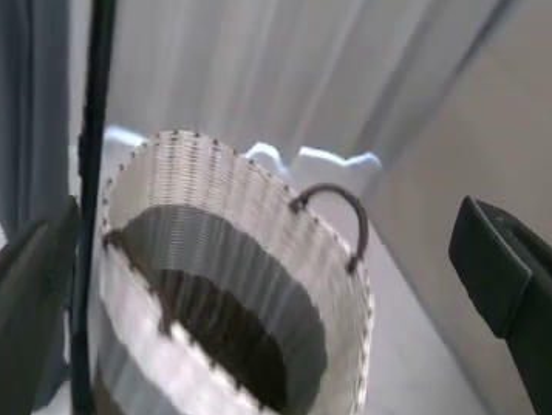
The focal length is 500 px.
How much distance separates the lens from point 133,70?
1273 millimetres

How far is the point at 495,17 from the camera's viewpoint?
143.9 centimetres

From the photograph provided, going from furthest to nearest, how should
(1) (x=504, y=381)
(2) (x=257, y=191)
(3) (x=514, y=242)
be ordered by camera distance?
(1) (x=504, y=381), (2) (x=257, y=191), (3) (x=514, y=242)

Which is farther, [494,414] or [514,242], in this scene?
[494,414]

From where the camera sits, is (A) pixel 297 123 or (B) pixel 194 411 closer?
(B) pixel 194 411

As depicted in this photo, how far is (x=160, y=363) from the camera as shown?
0.585m

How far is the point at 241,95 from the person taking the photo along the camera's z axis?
4.654 ft

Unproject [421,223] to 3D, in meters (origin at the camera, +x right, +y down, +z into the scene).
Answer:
(0.410, 0.048, 1.459)

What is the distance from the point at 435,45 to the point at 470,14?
4.65 inches

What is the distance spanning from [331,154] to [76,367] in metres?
1.115

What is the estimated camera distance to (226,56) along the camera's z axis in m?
1.324

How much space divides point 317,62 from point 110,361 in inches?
40.08

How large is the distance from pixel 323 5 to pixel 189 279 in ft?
2.554

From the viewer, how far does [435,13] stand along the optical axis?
1.424 metres

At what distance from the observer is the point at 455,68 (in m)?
1.604

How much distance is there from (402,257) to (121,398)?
39.23 inches

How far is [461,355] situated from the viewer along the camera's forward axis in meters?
1.296

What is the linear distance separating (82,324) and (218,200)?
341 millimetres

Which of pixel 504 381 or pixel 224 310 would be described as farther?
pixel 504 381

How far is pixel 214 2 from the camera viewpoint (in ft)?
3.958

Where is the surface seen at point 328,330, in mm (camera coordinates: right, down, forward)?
(80, 190, 771)

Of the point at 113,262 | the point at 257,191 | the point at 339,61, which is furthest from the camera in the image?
the point at 339,61

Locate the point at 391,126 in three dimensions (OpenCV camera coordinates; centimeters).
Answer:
(38.3, -27.0, 171.6)
